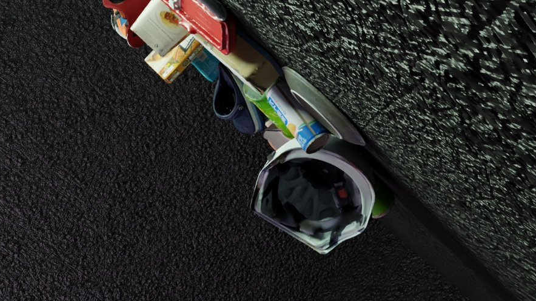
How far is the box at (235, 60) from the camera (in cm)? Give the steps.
Edge pixels: (194, 34), (262, 92)
True span across the line of sight ~ 15.1 cm
Apparent span = sqrt((262 - 194)**2 + (92 - 34)**2) = 89 px
Focal length ~ 560 px
Depth = focal length * true span / apparent span = 560 * 15.1 / 89 = 95.0 cm
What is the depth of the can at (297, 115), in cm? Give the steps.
Edge pixels: (270, 87), (322, 147)
True span across the line of sight ~ 14.0 cm
Apparent span = sqrt((322 - 270)**2 + (147 - 87)**2) = 79 px
Depth = focal length * true span / apparent span = 560 * 14.0 / 79 = 99.2 cm
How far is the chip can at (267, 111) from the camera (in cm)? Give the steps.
Edge pixels: (242, 87), (292, 136)
True span across the line of sight ~ 14.4 cm
Apparent span = sqrt((292 - 242)**2 + (136 - 87)**2) = 70 px
Depth = focal length * true span / apparent span = 560 * 14.4 / 70 = 115.2 cm
